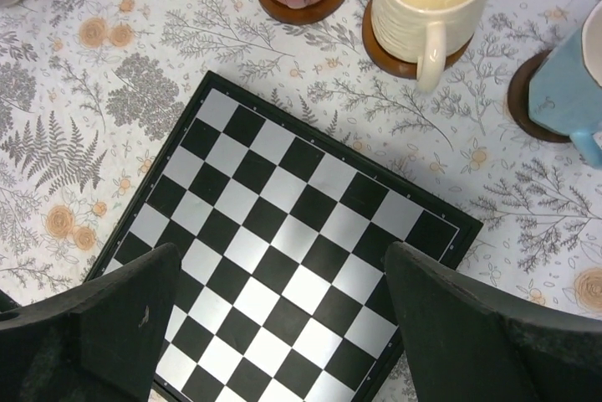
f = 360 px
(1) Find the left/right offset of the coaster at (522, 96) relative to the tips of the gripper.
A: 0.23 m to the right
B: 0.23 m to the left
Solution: A
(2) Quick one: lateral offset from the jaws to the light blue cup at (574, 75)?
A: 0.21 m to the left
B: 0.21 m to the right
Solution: B
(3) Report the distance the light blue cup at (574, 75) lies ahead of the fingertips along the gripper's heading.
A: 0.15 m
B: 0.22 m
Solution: A
